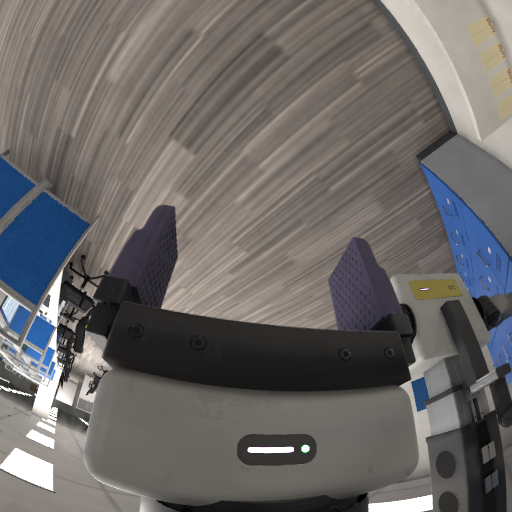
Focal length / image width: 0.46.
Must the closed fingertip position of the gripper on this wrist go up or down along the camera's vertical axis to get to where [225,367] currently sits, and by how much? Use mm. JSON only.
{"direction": "down", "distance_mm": 34}

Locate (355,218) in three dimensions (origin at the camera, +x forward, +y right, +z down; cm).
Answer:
(201.7, 90.4, -34.1)

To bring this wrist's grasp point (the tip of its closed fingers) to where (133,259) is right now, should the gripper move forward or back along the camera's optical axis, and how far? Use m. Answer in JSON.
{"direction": "back", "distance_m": 0.049}

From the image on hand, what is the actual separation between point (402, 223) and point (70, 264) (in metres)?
3.995

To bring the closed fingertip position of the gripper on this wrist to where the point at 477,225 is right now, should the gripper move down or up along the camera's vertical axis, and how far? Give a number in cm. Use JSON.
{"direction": "up", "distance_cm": 17.8}

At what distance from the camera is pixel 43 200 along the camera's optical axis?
160.3 centimetres

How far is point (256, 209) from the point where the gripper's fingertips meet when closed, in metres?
1.909

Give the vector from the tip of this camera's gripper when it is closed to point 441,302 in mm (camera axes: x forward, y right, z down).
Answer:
(397, 529, 138)

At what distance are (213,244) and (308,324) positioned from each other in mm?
1919

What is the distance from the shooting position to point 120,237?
7.380 ft

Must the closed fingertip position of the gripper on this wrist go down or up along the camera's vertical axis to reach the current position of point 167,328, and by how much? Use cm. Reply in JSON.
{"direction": "down", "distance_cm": 2.5}

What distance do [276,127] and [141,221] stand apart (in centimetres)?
150.0

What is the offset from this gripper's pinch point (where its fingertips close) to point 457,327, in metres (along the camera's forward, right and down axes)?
(0.300, 0.508, 0.186)

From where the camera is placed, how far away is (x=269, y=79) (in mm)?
1261

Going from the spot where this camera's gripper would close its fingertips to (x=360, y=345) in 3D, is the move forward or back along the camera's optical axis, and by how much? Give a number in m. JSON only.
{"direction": "back", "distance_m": 0.064}

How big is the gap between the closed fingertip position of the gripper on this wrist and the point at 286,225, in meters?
2.013

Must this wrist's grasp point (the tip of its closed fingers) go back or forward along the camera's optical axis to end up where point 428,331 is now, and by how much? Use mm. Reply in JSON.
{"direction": "forward", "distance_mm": 339}

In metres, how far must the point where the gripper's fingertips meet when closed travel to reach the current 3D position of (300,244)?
2.172

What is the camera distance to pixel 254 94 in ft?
4.393

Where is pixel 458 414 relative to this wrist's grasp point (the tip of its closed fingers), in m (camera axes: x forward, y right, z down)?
(0.190, 0.470, 0.375)
